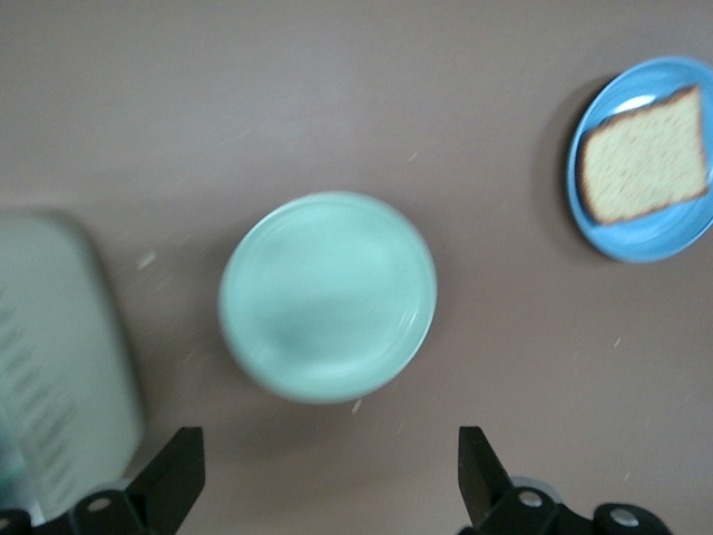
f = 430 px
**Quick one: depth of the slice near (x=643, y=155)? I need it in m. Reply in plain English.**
The distance between the lens and the slice near (x=643, y=155) is 0.426 m.

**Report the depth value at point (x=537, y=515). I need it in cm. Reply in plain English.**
Point (x=537, y=515) lies at roughly 9.7 cm from the camera.

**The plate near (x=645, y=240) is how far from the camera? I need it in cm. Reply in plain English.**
Measured from the camera, the plate near (x=645, y=240) is 46.6 cm away.

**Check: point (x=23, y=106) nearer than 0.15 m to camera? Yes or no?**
no

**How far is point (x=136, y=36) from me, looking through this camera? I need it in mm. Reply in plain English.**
Looking through the camera, point (x=136, y=36) is about 350 mm away.

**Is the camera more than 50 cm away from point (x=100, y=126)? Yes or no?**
no

